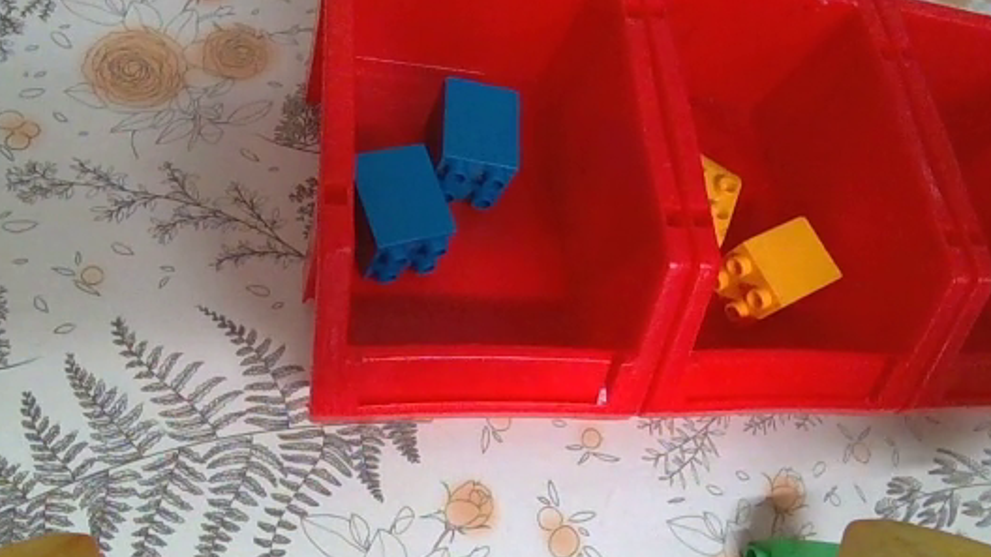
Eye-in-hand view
Question: If the yellow brick seen at (779, 267) gets towed away from the middle of the image, which side goes first, right or left?
Answer: Right

Question: Would the yellow brick seen at (779, 267) be on the right or left hand side of a person facing the camera head-on?
Answer: Left

